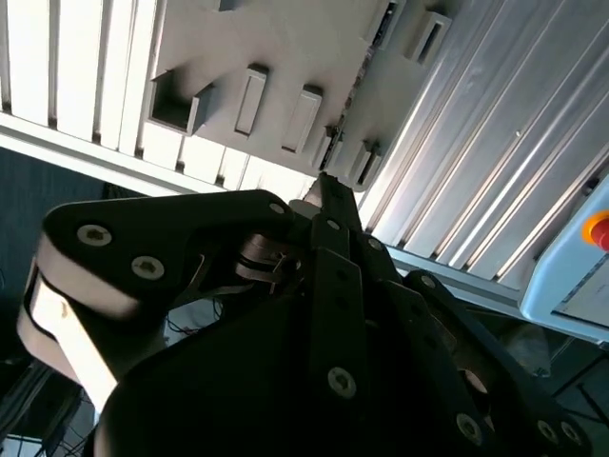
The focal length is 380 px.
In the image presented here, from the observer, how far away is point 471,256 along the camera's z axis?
405mm

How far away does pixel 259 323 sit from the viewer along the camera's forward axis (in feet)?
0.26

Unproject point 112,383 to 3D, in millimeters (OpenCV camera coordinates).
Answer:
(-34, 28, 66)

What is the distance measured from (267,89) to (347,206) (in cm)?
19.7

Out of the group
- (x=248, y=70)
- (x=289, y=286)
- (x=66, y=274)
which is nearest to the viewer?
(x=66, y=274)

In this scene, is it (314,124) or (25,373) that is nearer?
(314,124)

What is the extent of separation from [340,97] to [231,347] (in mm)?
279

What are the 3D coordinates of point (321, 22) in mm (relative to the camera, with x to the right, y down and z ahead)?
(14, -154, 285)

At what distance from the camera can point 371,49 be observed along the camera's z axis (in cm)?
28.4

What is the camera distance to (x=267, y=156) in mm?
345

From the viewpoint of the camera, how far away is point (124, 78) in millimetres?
320

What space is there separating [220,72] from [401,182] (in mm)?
189

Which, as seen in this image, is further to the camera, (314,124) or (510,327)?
(510,327)

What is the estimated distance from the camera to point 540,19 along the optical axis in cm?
28.3

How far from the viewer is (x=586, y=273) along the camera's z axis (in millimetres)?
363

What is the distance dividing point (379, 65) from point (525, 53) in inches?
4.58

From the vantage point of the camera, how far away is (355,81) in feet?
1.00

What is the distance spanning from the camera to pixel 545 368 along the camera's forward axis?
1558 millimetres

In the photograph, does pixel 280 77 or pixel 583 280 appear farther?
pixel 583 280

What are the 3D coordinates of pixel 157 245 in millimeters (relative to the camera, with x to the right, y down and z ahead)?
(-32, 4, 82)

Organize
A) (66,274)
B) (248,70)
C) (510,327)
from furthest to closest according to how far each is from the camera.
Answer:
1. (510,327)
2. (248,70)
3. (66,274)

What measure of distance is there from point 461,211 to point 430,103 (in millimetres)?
117

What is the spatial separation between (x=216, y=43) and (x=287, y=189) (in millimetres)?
143
